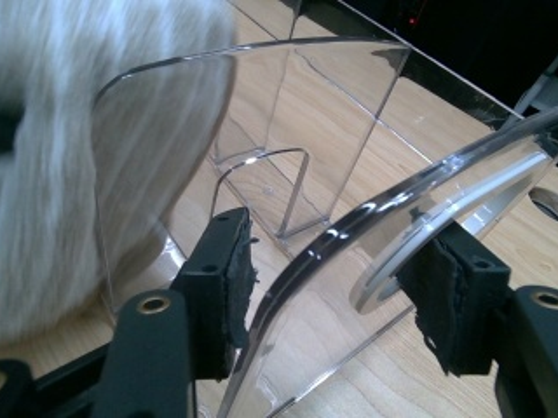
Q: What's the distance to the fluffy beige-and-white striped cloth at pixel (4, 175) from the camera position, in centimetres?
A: 11.8
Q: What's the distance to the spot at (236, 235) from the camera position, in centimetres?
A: 8.9
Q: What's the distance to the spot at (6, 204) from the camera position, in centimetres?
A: 11.9
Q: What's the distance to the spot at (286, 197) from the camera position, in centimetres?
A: 26.9
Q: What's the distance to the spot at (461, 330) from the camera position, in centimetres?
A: 7.5
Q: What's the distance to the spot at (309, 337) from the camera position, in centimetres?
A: 19.8
